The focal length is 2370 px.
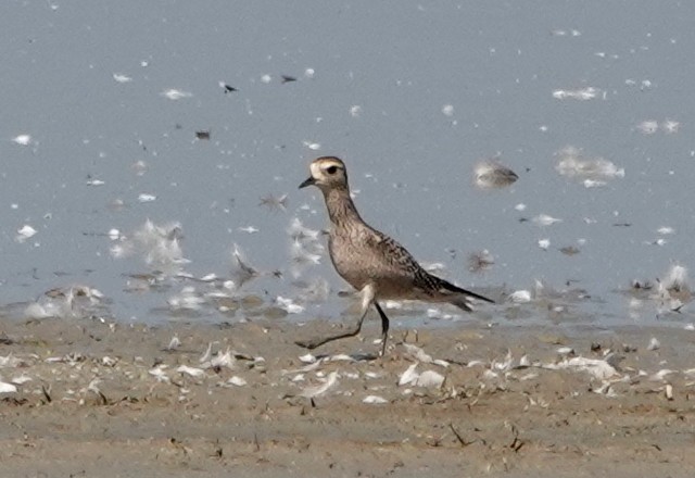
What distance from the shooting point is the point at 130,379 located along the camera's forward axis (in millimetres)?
11680

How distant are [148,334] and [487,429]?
3.17m

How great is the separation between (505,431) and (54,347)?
318cm

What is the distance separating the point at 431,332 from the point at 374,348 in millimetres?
535

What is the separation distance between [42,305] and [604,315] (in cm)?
333

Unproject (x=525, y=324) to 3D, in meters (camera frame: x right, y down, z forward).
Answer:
(1.04, 0.50, 13.83)

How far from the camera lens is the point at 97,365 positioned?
39.3ft

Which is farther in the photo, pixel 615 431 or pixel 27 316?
pixel 27 316

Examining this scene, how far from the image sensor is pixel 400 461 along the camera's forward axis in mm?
9984

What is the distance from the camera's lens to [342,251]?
42.1 feet

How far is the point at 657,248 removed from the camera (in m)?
15.6

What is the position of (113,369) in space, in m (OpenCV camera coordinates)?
(-1.18, 0.66, 11.91)

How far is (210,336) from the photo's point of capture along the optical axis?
13.3 metres

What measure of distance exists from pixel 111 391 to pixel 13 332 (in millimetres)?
1948

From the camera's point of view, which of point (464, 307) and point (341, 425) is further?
point (464, 307)

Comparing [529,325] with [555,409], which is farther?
[529,325]

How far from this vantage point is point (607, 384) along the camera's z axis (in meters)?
11.9

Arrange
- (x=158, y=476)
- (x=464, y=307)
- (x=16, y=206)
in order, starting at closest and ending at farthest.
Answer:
(x=158, y=476) → (x=464, y=307) → (x=16, y=206)

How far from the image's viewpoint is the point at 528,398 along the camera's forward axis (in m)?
11.4

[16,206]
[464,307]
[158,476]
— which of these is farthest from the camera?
[16,206]

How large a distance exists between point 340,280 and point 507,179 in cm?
290

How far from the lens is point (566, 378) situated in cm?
1193

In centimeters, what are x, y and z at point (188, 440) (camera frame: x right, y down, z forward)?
(-69, 87, 1025)
